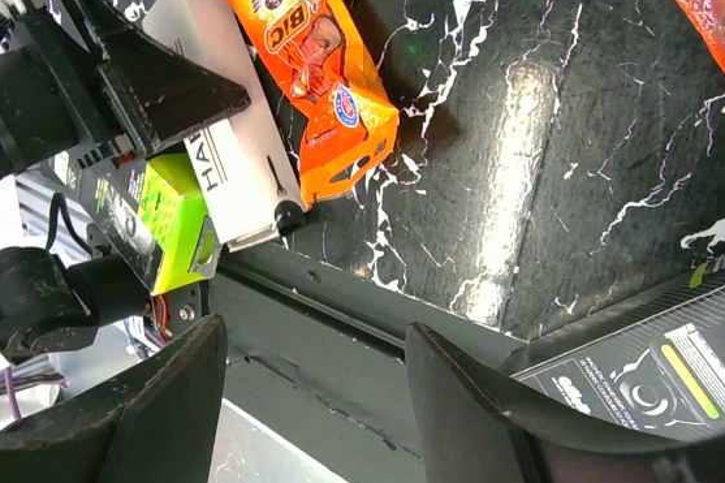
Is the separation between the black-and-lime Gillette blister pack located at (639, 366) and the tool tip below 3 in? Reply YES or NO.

NO.

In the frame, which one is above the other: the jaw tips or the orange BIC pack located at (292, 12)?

The orange BIC pack located at (292, 12).

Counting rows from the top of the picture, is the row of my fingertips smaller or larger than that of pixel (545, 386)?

Smaller.

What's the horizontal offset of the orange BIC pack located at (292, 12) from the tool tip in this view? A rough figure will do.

Left 1 cm.

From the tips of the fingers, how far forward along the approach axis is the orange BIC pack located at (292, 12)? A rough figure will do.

22 cm.

